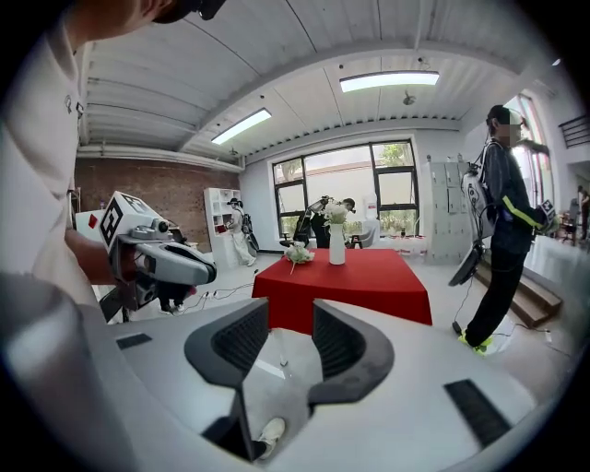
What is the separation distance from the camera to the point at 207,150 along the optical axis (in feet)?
9.437

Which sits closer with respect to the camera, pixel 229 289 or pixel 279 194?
pixel 229 289

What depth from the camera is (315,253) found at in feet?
3.506

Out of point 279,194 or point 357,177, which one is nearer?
point 357,177

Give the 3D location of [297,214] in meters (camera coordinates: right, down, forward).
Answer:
(0.106, -0.494, 3.840)

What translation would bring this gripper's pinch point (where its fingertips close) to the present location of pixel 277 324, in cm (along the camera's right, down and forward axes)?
(-7.7, 42.2, 52.7)

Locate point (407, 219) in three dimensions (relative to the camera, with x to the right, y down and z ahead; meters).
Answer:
(2.624, -0.283, 2.699)

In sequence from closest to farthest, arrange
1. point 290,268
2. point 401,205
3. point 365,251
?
point 290,268 → point 365,251 → point 401,205

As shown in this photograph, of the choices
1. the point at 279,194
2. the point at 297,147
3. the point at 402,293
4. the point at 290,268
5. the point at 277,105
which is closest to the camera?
the point at 402,293

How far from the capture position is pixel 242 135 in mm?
2565

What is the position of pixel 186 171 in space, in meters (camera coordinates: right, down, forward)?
(-2.481, -1.422, 2.625)

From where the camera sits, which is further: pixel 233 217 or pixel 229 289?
pixel 233 217

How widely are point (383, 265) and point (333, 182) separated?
3049mm

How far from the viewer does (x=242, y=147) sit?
315.4cm

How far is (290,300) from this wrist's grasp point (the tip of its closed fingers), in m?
0.565

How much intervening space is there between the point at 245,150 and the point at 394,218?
411.3cm

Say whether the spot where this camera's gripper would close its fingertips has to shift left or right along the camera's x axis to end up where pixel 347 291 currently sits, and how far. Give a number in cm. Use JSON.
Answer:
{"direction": "right", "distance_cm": 22.1}

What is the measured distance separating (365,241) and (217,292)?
2.442m

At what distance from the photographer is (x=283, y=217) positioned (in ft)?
13.403

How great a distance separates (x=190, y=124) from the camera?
69.96 inches

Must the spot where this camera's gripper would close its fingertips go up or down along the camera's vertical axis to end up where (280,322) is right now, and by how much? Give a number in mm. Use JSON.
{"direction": "down", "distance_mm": 397}

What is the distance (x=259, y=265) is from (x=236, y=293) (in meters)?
1.201

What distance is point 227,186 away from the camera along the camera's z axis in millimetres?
3734

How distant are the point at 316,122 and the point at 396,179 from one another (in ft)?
7.056

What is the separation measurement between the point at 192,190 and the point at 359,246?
144.81 inches

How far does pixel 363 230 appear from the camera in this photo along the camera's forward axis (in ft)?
8.510

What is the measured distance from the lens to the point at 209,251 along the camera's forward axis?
10.565ft
